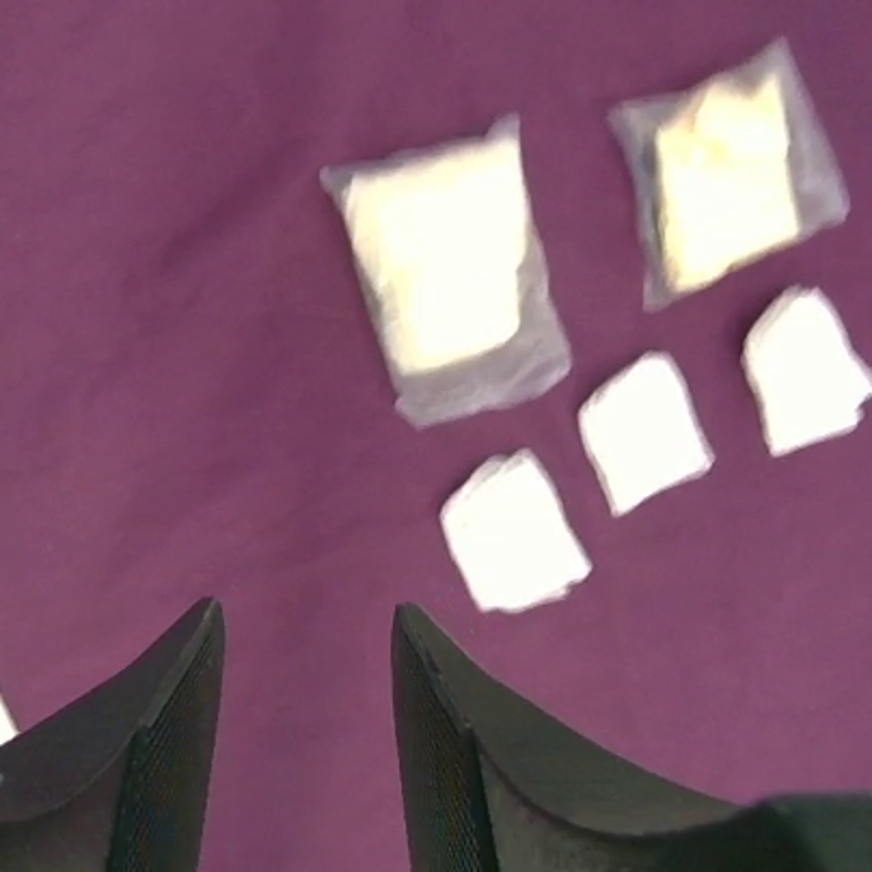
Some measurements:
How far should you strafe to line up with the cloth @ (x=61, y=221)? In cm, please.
left 10.7 cm
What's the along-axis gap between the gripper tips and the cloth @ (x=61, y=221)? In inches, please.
approx. 9.5 in
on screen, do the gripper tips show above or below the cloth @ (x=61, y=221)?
below
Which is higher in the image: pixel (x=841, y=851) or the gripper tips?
the gripper tips
